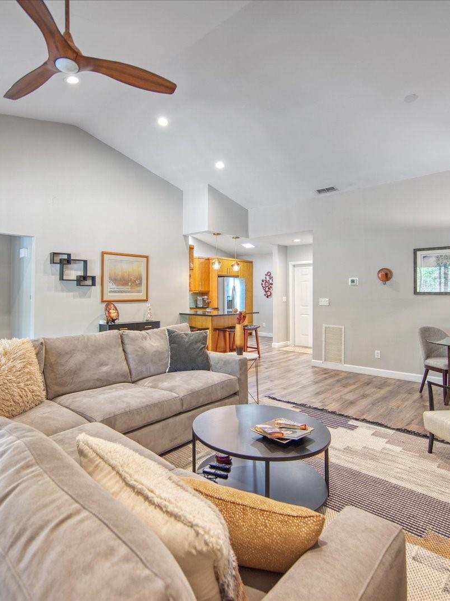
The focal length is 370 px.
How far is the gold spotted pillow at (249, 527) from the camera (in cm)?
91.7
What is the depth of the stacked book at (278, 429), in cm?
198.9
